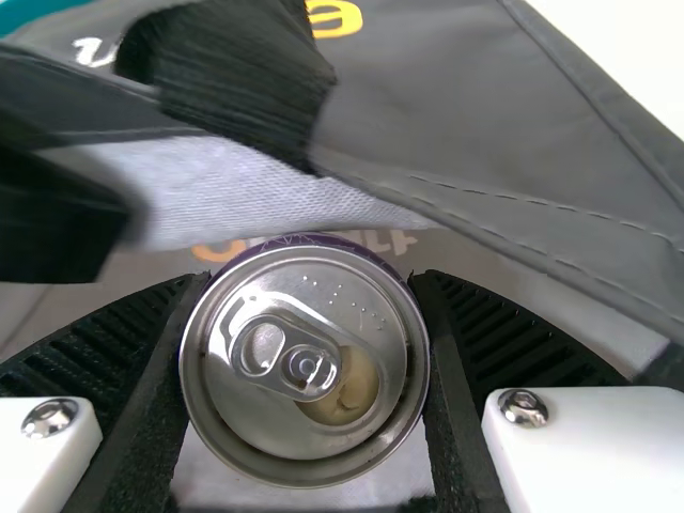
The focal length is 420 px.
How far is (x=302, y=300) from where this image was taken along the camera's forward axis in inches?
3.71

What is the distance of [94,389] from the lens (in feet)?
0.25

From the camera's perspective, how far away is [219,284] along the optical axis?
9.3 centimetres

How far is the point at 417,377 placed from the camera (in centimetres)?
9.5

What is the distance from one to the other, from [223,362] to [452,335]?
51 mm

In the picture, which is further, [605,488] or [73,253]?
[73,253]

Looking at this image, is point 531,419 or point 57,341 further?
point 57,341

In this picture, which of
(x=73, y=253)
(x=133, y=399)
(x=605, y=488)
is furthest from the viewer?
(x=73, y=253)

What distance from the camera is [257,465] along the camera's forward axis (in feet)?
0.30

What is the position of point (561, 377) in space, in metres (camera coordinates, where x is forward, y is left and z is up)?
(0.076, -0.040, -0.022)

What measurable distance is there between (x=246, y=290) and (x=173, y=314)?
1.8cm

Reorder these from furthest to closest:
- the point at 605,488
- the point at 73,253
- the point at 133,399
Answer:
the point at 73,253, the point at 133,399, the point at 605,488

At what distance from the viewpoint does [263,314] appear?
0.295ft

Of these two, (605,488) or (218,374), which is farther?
(218,374)

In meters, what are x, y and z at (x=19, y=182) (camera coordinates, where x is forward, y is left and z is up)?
(0.088, 0.068, 0.016)

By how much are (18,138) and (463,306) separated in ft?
0.37

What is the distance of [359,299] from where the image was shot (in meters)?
0.10

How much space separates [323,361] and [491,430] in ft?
0.12

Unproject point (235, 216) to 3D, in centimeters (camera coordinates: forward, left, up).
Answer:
(12.1, 3.1, 1.1)

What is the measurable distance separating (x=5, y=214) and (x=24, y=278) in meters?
0.02

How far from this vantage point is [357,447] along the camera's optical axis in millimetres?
95

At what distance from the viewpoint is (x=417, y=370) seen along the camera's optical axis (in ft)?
0.31
